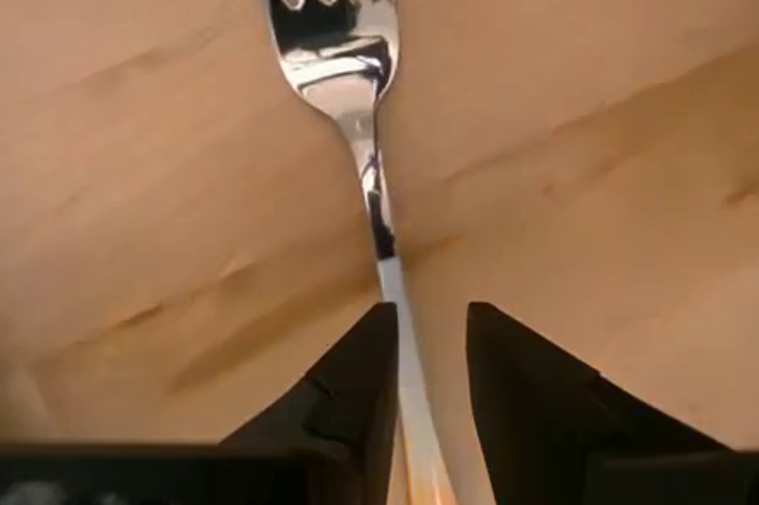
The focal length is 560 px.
In the image from the wrist camera, what shift lines the gripper up on the fork at pixel <351, 63>, in cm? Reply in plain English.
=> Adjust 1.7 centimetres left and 4.8 centimetres up.
How far ahead of the fingertips, along the gripper's axis, is the fork at pixel <351, 63>, in cm? Reply in plain English.
=> The fork at pixel <351, 63> is 2.0 centimetres ahead.
